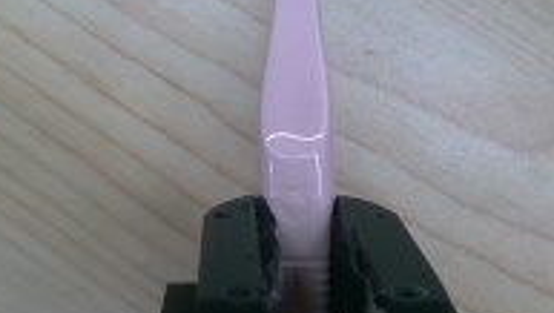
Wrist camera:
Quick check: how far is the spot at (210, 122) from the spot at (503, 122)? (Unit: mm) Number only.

60

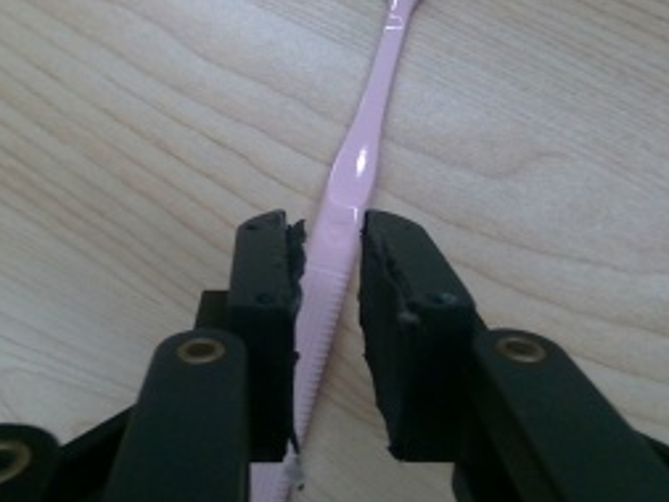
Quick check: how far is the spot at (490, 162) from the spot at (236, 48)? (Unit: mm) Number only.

75

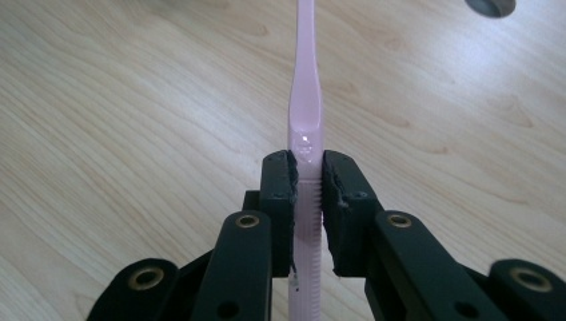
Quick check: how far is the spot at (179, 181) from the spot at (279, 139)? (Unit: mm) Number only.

74

